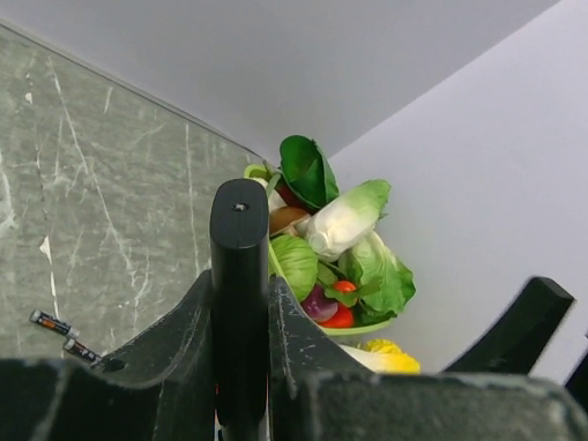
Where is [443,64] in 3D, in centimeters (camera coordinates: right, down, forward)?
(28.5, -30.0, 88.8)

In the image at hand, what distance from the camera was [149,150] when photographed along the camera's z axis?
0.628 meters

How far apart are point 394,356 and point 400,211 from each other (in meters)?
0.318

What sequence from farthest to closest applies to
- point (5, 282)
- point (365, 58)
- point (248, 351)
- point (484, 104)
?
point (484, 104) > point (365, 58) > point (5, 282) > point (248, 351)

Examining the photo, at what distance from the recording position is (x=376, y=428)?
3.2cm

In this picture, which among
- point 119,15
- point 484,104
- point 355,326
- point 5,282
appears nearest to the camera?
point 5,282

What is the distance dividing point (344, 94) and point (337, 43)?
12.8 centimetres

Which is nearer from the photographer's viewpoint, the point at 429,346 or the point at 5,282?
the point at 5,282

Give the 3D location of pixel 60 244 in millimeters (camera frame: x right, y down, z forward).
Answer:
(-227, 23, 425)

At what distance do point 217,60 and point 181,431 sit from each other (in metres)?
0.715

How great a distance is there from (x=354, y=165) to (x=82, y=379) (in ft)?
3.210

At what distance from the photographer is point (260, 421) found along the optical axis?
125 mm

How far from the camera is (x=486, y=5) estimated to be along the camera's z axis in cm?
79.5

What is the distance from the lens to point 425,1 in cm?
74.6

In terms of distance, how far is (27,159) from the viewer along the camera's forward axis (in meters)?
0.446

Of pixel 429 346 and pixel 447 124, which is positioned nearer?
pixel 429 346

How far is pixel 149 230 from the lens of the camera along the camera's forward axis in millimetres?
540

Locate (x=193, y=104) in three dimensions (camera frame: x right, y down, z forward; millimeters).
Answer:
(-174, -200, 774)

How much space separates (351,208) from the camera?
714mm

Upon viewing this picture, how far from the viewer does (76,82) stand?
0.575m

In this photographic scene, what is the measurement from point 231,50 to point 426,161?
43.8cm

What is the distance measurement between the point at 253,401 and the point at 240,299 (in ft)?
0.109

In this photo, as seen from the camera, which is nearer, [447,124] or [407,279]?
[407,279]
